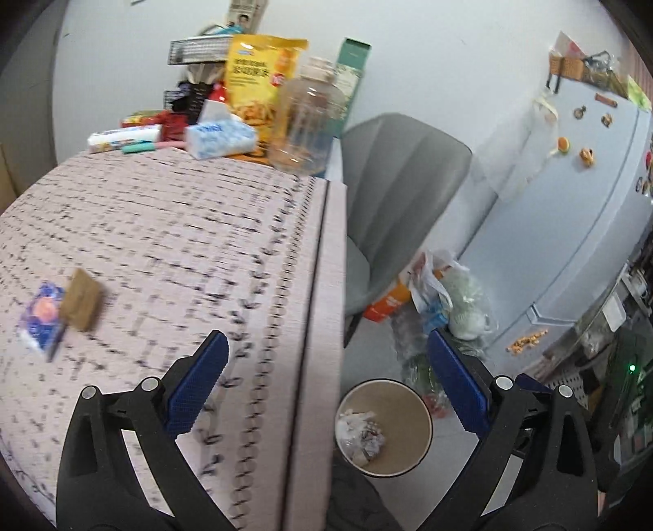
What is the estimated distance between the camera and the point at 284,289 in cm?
24.7

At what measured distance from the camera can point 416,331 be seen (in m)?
0.990

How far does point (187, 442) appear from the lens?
0.389ft

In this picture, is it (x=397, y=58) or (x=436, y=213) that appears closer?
(x=436, y=213)

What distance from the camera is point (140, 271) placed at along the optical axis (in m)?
0.206

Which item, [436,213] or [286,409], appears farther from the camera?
[436,213]

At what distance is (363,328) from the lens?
114.9 centimetres

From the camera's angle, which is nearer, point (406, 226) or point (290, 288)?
point (290, 288)

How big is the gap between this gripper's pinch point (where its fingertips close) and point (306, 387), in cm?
8.2

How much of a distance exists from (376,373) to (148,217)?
3.295ft

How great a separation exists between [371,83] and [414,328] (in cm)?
97.6

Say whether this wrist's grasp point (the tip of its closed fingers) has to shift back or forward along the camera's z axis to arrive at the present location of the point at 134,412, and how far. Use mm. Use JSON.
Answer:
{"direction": "back", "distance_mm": 83}

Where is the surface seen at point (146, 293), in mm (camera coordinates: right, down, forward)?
(-169, 30, 192)

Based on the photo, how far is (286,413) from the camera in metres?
0.159

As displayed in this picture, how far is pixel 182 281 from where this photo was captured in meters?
0.216

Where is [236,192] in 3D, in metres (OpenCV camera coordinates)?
(-0.137, -0.106, 0.355)

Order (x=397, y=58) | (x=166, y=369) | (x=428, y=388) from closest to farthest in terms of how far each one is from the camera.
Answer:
1. (x=166, y=369)
2. (x=397, y=58)
3. (x=428, y=388)

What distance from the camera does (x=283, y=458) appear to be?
13.2 centimetres

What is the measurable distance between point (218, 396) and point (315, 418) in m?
0.074

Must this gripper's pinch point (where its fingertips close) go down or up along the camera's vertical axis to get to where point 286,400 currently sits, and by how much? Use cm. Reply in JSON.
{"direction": "down", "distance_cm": 7.0}

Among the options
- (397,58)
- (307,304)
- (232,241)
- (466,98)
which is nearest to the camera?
(307,304)

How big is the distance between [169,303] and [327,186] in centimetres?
34.3

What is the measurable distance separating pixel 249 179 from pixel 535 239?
0.928 metres

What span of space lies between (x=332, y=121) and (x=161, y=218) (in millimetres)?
332

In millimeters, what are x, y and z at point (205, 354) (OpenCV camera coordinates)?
(-49, 38, 89)

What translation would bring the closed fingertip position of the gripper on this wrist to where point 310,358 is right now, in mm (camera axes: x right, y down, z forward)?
(-13, 47, 69)

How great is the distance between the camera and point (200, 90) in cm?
57.6
